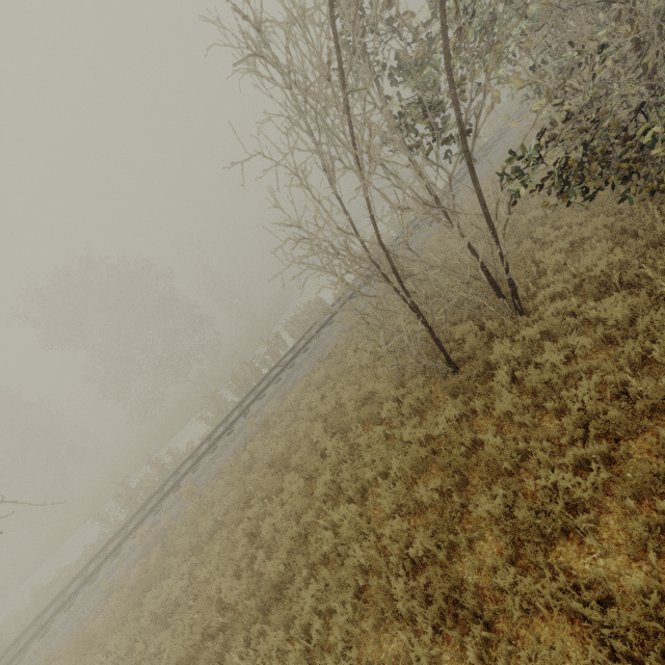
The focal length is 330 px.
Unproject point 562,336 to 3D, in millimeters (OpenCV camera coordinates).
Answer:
(4583, 72, 6621)

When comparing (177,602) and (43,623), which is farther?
(43,623)

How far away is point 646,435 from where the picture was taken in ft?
13.8

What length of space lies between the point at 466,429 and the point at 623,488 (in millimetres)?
2427

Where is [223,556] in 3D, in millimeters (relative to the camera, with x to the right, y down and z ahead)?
(-2656, 5477, 8133)

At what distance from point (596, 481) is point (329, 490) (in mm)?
5151

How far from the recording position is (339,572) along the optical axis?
219 inches

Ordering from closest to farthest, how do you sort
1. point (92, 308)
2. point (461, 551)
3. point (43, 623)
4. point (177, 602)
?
1. point (461, 551)
2. point (177, 602)
3. point (43, 623)
4. point (92, 308)

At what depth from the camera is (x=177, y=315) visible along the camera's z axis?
34.8 meters

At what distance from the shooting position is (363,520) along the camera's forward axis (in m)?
6.21

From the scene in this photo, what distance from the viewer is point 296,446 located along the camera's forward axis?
1036 centimetres

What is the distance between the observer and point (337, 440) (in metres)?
9.08

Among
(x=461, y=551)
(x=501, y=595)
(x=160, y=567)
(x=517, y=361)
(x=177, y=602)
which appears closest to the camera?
(x=501, y=595)

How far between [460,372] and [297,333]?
13.7 metres

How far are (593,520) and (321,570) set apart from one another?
4.30 metres

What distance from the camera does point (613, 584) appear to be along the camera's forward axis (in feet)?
11.7

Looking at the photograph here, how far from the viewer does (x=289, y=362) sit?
634 inches

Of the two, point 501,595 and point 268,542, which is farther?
point 268,542

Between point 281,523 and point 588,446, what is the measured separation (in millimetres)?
6494

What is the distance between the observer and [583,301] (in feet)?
22.9

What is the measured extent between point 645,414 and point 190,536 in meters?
11.9

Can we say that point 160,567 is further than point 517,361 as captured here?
Yes
